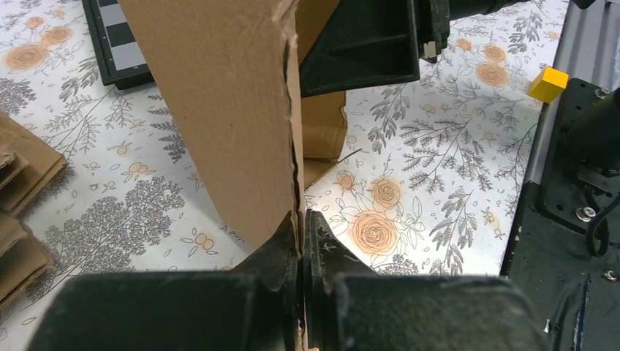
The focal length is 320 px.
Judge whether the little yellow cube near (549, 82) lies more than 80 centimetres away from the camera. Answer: No
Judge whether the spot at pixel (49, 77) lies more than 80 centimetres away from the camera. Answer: No
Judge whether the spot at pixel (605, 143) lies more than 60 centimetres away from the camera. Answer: No
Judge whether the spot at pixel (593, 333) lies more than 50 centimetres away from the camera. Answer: No
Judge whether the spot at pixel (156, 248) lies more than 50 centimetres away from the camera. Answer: No
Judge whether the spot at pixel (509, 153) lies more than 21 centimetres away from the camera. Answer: Yes
